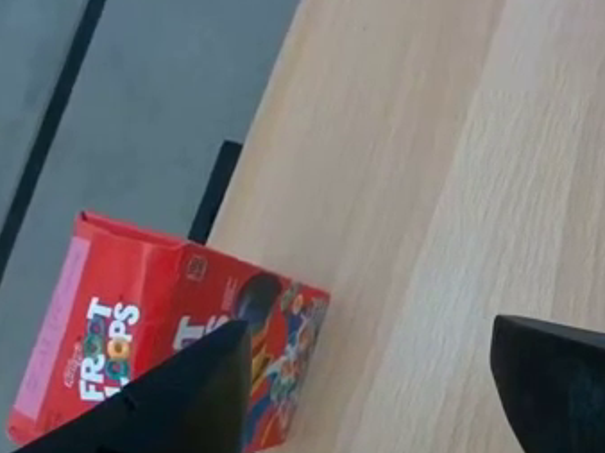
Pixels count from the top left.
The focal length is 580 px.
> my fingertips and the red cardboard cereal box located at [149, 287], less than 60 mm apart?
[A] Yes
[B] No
B
